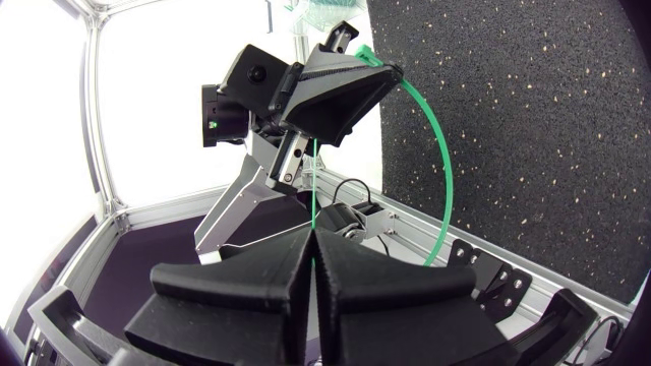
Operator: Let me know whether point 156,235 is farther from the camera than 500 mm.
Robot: Yes
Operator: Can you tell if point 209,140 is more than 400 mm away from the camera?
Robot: No
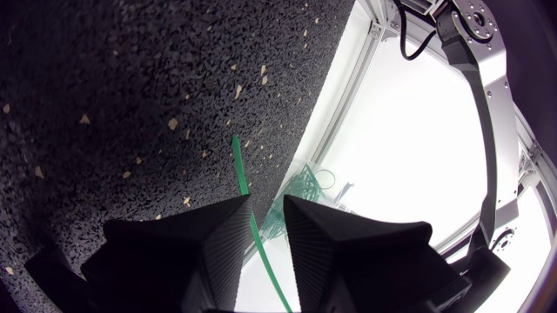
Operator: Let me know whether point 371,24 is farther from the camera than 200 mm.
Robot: Yes
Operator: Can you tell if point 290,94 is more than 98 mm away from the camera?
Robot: Yes
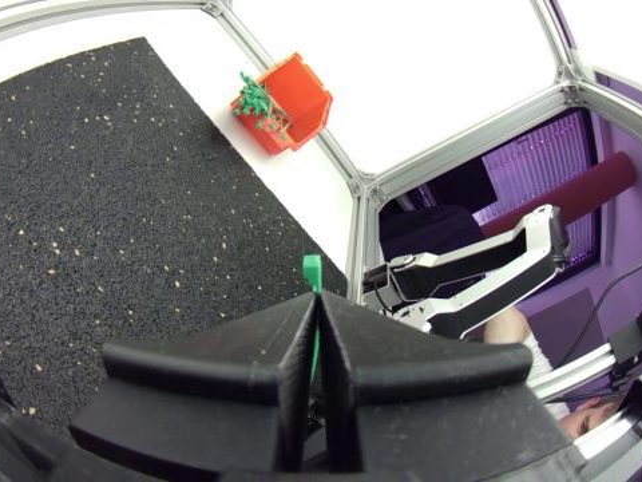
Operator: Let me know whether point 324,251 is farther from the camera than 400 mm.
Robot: Yes
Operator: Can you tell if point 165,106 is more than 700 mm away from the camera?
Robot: No
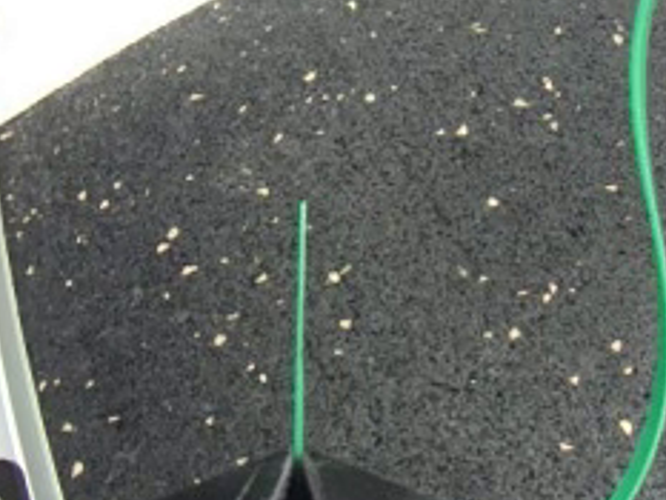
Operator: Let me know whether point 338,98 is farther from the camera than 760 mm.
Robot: No
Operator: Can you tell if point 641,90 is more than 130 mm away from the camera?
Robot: Yes
